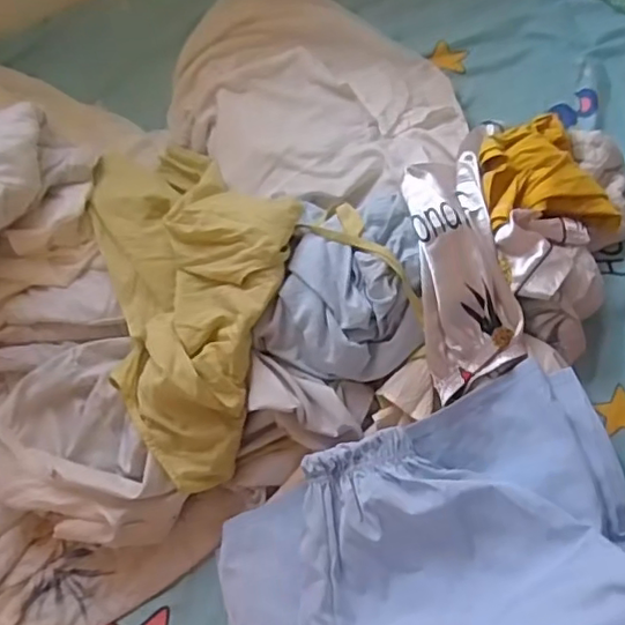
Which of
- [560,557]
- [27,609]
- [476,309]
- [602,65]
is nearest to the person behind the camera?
[560,557]

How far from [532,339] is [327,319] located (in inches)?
9.57

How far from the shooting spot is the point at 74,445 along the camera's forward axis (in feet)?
2.816

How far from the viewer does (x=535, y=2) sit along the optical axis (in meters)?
1.008

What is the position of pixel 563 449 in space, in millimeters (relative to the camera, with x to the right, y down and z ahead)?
(274, 150, 664)

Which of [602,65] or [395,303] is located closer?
[395,303]

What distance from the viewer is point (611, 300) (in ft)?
2.715

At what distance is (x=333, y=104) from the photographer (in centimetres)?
93.9

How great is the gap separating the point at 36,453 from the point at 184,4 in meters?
0.747

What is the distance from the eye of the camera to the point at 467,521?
2.143 feet

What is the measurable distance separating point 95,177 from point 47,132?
7.6cm

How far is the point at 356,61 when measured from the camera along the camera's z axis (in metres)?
1.020

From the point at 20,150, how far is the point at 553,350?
67.6 cm

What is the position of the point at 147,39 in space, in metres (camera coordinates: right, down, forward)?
(-0.248, -0.427, 1.173)

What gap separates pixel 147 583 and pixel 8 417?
263 mm

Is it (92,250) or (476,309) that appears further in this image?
(92,250)

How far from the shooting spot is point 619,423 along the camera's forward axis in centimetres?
74.3

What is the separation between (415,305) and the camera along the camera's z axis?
751 mm

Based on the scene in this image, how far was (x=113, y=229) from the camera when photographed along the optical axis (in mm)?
906

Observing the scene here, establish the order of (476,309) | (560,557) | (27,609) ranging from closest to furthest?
(560,557)
(476,309)
(27,609)

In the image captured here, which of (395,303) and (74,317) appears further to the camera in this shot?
(74,317)

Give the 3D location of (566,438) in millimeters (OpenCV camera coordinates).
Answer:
(278, 138, 667)

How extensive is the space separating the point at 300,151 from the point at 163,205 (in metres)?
0.192
